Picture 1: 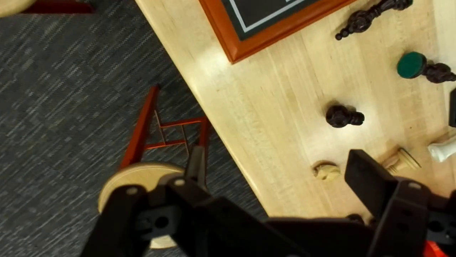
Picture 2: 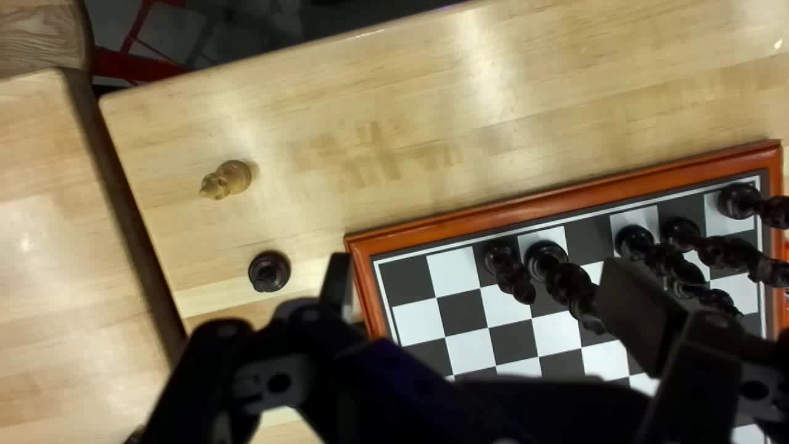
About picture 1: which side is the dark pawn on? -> right
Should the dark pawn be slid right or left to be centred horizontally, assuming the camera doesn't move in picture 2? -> right
